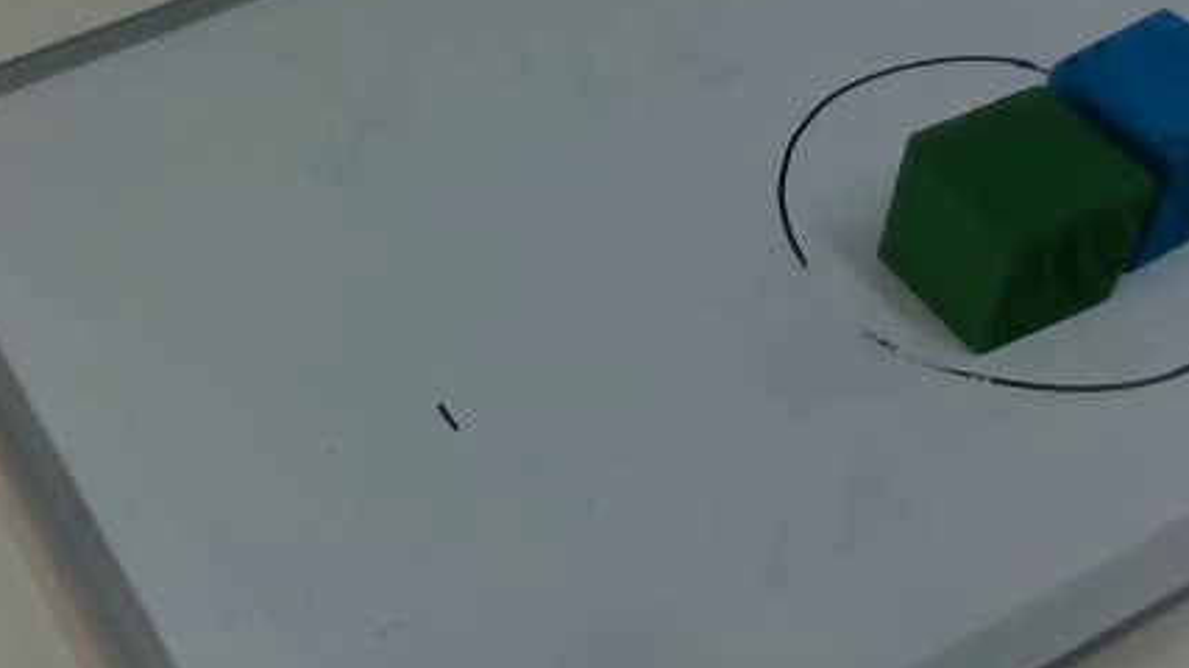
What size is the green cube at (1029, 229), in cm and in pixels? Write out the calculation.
Physical size ≈ 7.3 cm
Opposite edges: (931, 129), (1098, 301)
Apparent size = √((1098 − 931)² + (301 − 129)²) = 240 px
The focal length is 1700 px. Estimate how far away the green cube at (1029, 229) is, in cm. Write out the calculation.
Distance from the camera = focal length × physical size / apparent size = 1700 × 7.3 / 240 = 51.7 cm
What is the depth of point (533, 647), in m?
0.454
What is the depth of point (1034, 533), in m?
0.468
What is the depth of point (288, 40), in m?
0.634
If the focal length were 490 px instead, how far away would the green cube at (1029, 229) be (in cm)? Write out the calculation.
Distance from the camera = focal length × physical size / apparent size = 490 × 7.3 / 240 = 14.9 cm
